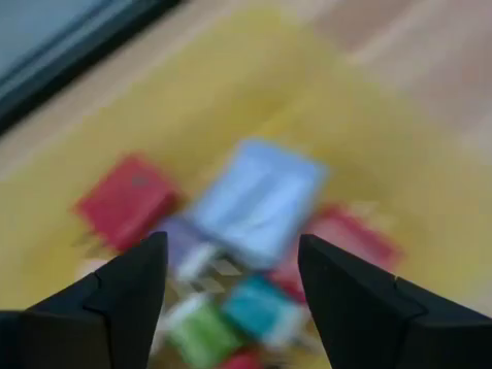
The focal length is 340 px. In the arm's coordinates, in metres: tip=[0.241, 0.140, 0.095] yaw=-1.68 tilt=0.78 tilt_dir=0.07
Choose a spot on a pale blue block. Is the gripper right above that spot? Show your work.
Pale blue block: at (259, 201)
Spot straight below the gripper: (245, 280)
Error right in the image ≈ 0.010 m
Error up in the image ≈ 0.034 m
Image right, in the arm's axes = (cos(yaw), sin(yaw)) = (cos(-1.68), sin(-1.68)) = (-0.109, -0.994)
Image up, in the arm's axes = (-sin(yaw), cos(yaw)) = (0.994, -0.109)
Move = error right × image right + error up × image up = 0.010 × (-0.109, -0.994) + 0.034 × (0.994, -0.109) = (0.033, -0.014) m
New position = tip + move = (0.241, 0.140) + (0.033, -0.014) = (0.274, 0.126) m
Length of the move = √(0.033² + (-0.014)²) = 0.036 m
Lined up (within 0.02 m)? 0.036 ≥ 0.02, so no
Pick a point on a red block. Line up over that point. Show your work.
Red block: at (127, 201)
Spot straight below the gripper: (245, 280)
Error right in the image ≈ -0.071 m
Error up in the image ≈ 0.051 m
Image right, in the arm's axes = (cos(yaw), sin(yaw)) = (cos(-1.68), sin(-1.68)) = (-0.109, -0.994)
Image up, in the arm's axes = (-sin(yaw), cos(yaw)) = (0.994, -0.109)
Move = error right × image right + error up × image up = -0.071 × (-0.109, -0.994) + 0.051 × (0.994, -0.109) = (0.058, 0.065) m
New position = tip + move = (0.241, 0.140) + (0.058, 0.065) = (0.299, 0.205) m
Length of the move = √(0.058² + 0.065²) = 0.087 m
Already lined up (within 0.02 m)? 0.087 ≥ 0.02, so no
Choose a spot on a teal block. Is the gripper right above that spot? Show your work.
Teal block: at (259, 305)
Spot straight below the gripper: (245, 280)
Error right in the image ≈ 0.006 m
Error up in the image ≈ -0.012 m
Image right, in the arm's axes = (cos(yaw), sin(yaw)) = (cos(-1.68), sin(-1.68)) = (-0.109, -0.994)
Image up, in the arm's axes = (-sin(yaw), cos(yaw)) = (0.994, -0.109)
Move = error right × image right + error up × image up = 0.006 × (-0.109, -0.994) + (-0.012) × (0.994, -0.109) = (-0.013, -0.005) m
New position = tip + move = (0.241, 0.140) + (-0.013, -0.005) = (0.228, 0.135) m
Length of the move = √((-0.013)² + (-0.005)²) = 0.014 m
Lined up (within 0.02 m)? 0.014 < 0.02, so yes
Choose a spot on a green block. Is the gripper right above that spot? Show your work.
Green block: at (203, 335)
Spot straight below the gripper: (245, 280)
Error right in the image ≈ -0.022 m
Error up in the image ≈ -0.027 m
Image right, in the arm's axes = (cos(yaw), sin(yaw)) = (cos(-1.68), sin(-1.68)) = (-0.109, -0.994)
Image up, in the arm's axes = (-sin(yaw), cos(yaw)) = (0.994, -0.109)
Move = error right × image right + error up × image up = -0.022 × (-0.109, -0.994) + (-0.027) × (0.994, -0.109) = (-0.024, 0.025) m
New position = tip + move = (0.241, 0.140) + (-0.024, 0.025) = (0.217, 0.165) m
Length of the move = √((-0.024)² + 0.025²) = 0.035 m
Lined up (within 0.02 m)? 0.035 ≥ 0.02, so no
